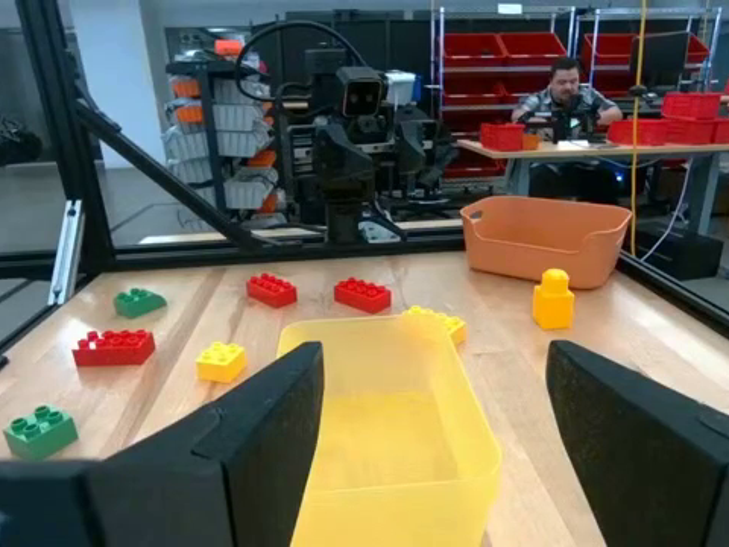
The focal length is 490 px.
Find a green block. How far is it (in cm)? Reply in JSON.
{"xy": [38, 433], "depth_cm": 33.6}
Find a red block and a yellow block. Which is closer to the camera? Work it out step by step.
Red block: at (362, 295), depth ~ 55.5 cm
Yellow block: at (220, 363), depth ~ 41.9 cm
Depths: 41.9 < 55.5
Answer: yellow block
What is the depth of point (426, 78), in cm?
383.3
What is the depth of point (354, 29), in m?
3.87
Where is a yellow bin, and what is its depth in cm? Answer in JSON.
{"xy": [436, 461], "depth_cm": 32.8}
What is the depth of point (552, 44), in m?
3.68
